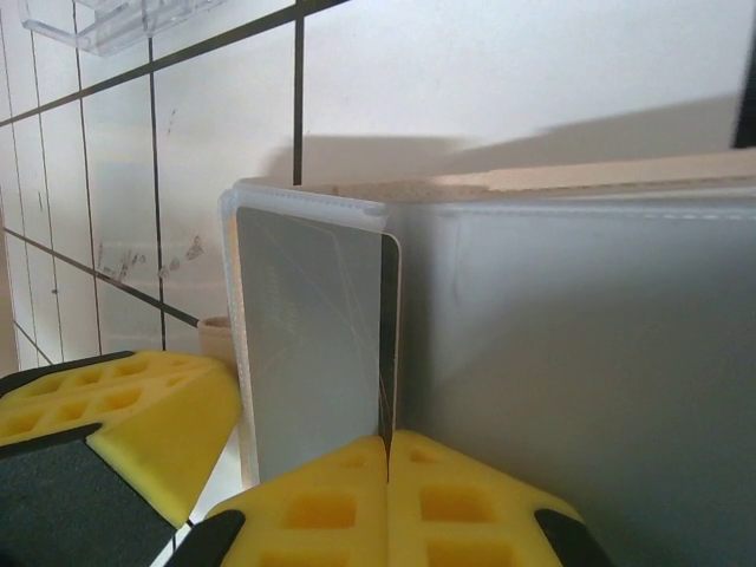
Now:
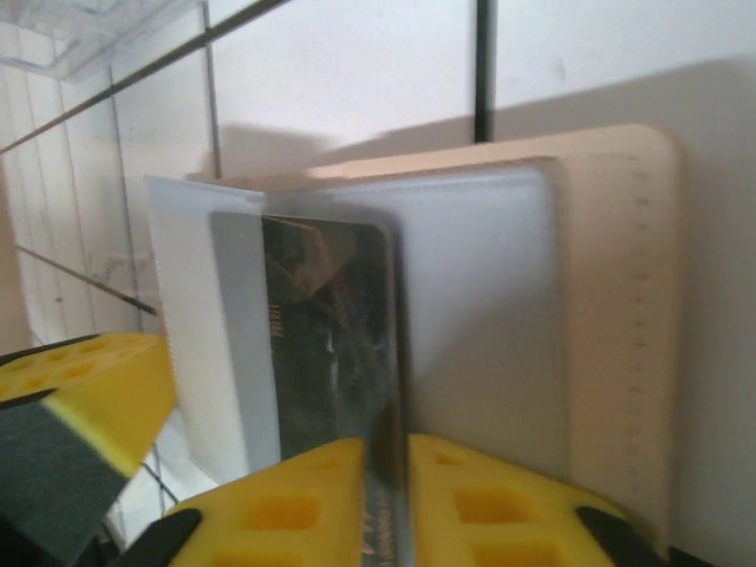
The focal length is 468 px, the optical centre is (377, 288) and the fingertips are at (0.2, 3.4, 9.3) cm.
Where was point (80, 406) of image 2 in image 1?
[130, 446]
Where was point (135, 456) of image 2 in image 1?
[186, 501]
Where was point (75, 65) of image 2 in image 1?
[105, 34]
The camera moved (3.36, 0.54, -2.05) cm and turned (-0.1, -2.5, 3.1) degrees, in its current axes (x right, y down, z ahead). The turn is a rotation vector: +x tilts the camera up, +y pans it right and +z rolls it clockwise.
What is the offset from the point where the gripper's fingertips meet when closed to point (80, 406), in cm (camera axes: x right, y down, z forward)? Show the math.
In image 1: (130, 446)
Lens distortion: small
With the camera's turn undone = (130, 446) rotated by (0.1, 2.5, -3.1) degrees = (164, 454)
Shift in x = 164 − 80 = 84 px
Pixels from centre = 164 − 377 = -213 px
Depth = (focal length × move right − pixels from centre × move ahead) / shift = (468 × 3.36 − (-213) × (-2.05)) / 84 = (1572.48 − 436.65) / 84 = 1135.83 / 84 = 13.5 cm
Right of the camera ≈ -8.7 cm
Down from the camera ≈ 3.5 cm
Offset = (right, down, depth) − fingertips = (-8.7, 3.5, 13.5) − (0.2, 3.4, 9.3) = (-8.9, 0.1, 4.2) cm
Between the fingers? no
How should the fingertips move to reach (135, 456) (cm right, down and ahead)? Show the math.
In image 1: (186, 501)
Lens distortion: small
With the camera's turn undone = (186, 501) rotated by (0.1, 2.5, -3.1) degrees = (221, 506)
Shift in x = 221 − 135 = 86 px
Pixels from centre = 221 − 377 = -156 px
Depth = (focal length × move right − pixels from centre × move ahead) / shift = (468 × 3.36 − (-156) × (-2.05)) / 86 = (1572.48 − 319.8) / 86 = 1252.68 / 86 = 14.6 cm
Right of the camera = (x − centre x) × depth / focal length = (135 − 377) × 14.6 / 468 = -7.5 cm
Down from the camera = (y − centre y) × depth / focal length = (456 − 288) × 14.6 / 468 = 5.2 cm
Offset = (right, down, depth) − fingertips = (-7.5, 5.2, 14.6) − (0.2, 3.4, 9.3) = (-7.7, 1.8, 5.3) cm
Between the fingers? no
